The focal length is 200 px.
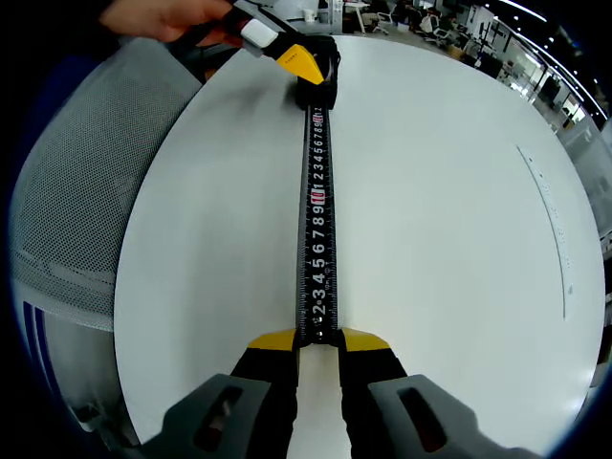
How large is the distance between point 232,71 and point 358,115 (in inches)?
11.67

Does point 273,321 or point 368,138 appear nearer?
point 273,321

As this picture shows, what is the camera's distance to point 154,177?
187mm

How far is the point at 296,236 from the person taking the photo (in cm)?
15.0

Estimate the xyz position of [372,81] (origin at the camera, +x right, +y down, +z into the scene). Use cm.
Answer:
(8.8, -22.9, 23.2)

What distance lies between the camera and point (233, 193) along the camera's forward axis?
0.17 m

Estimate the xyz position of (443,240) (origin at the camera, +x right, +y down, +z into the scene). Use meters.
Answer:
(0.106, 0.005, 0.143)

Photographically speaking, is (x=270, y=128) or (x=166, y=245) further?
(x=270, y=128)

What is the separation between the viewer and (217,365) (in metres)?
0.12

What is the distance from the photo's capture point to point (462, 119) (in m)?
0.20

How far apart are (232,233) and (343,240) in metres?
0.09

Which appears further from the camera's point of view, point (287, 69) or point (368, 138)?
point (368, 138)

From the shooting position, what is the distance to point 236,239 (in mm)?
152

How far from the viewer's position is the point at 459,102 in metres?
0.22

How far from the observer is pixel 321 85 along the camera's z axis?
6.85 inches

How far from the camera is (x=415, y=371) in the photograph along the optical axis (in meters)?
0.11

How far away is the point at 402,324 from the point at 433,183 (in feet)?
0.42

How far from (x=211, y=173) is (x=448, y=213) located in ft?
0.74

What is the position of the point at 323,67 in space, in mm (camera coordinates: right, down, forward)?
(10, -172, 156)

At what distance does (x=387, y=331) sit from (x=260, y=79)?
0.37m

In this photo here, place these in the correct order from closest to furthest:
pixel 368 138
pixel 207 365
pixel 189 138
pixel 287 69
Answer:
pixel 207 365 < pixel 287 69 < pixel 368 138 < pixel 189 138

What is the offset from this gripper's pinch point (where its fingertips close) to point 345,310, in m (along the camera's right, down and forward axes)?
(0.018, -0.011, 0.004)

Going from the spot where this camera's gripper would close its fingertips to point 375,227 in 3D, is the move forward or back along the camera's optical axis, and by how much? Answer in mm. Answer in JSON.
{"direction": "forward", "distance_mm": 24}

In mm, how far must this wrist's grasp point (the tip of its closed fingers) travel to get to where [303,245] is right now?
56

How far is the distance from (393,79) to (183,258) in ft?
1.22

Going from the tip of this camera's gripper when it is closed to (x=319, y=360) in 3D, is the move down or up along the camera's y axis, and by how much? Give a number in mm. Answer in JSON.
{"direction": "down", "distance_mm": 22}

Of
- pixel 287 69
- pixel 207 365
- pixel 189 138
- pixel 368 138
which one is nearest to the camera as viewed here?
pixel 207 365
